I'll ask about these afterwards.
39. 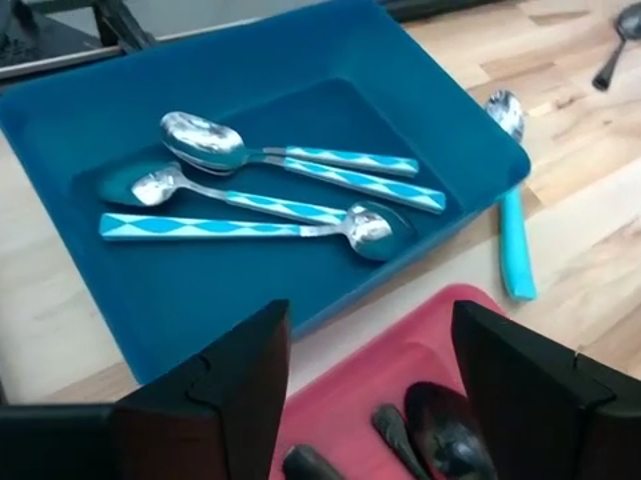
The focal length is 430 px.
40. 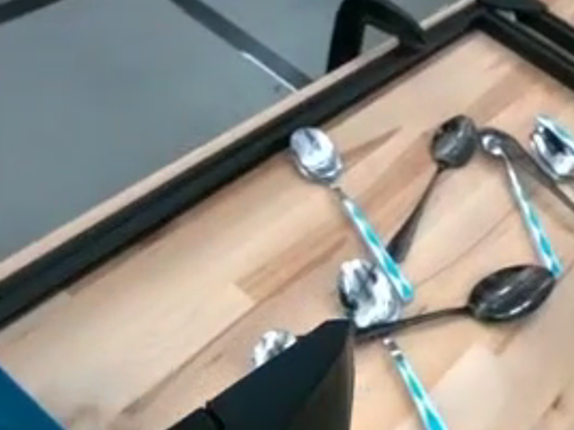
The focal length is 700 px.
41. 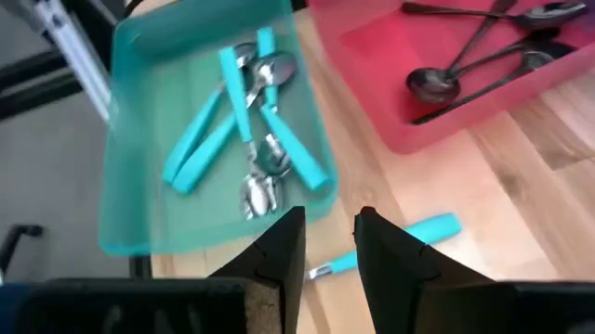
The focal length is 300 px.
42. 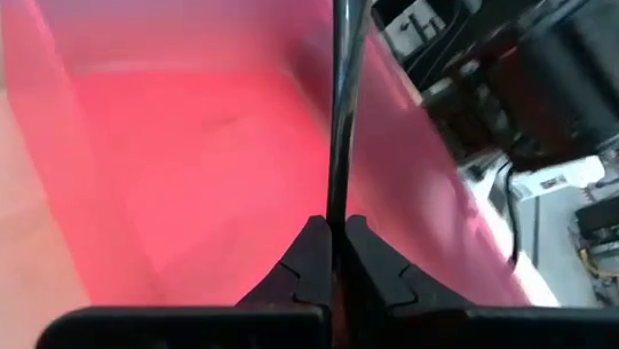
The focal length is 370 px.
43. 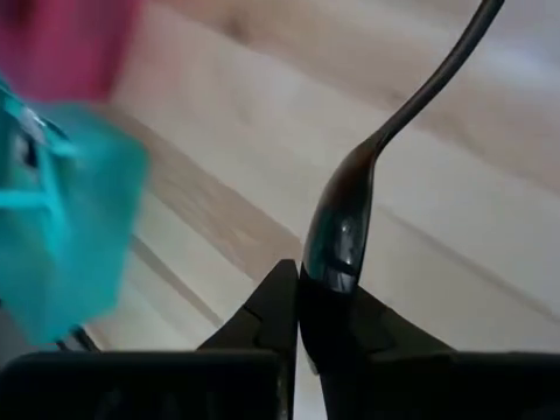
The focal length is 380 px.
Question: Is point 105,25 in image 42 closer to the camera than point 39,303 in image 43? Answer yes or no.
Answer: yes

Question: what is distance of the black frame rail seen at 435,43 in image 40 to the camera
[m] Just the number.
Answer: 0.697

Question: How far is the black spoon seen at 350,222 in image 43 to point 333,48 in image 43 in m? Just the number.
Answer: 0.159

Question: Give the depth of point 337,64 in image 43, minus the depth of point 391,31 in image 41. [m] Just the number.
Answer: -0.126

